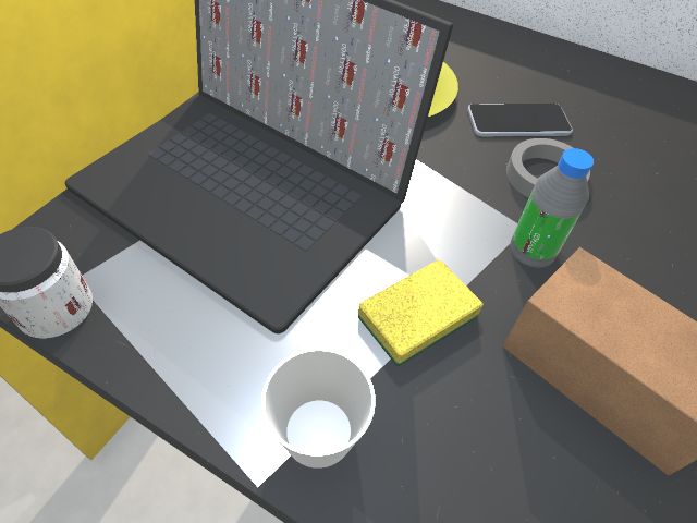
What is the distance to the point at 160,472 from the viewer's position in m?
1.29

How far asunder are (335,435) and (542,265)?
312 millimetres

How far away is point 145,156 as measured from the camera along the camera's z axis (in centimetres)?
68.9

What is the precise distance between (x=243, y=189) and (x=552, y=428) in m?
0.44

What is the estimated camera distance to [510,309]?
1.906 ft

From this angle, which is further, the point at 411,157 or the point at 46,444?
the point at 46,444

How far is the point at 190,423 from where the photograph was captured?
1.605 ft

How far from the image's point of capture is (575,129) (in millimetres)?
782

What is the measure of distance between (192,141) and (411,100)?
30.7 cm

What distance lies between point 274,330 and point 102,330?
0.579 feet

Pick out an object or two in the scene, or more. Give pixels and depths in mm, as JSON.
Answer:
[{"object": "jar", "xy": [40, 283], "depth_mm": 481}, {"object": "cup", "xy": [318, 405], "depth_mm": 500}, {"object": "bottle", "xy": [552, 209], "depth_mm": 548}, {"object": "phone", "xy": [518, 120], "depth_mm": 776}]

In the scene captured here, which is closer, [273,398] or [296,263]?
[273,398]

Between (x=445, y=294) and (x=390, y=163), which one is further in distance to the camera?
(x=390, y=163)

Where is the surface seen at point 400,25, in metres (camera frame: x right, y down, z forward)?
(0.053, -0.240, 0.541)

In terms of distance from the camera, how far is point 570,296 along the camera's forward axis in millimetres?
488

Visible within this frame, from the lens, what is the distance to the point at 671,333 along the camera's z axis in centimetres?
46.8

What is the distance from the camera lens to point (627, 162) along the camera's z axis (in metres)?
0.74

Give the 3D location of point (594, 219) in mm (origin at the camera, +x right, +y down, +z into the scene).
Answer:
(310, -53, 671)
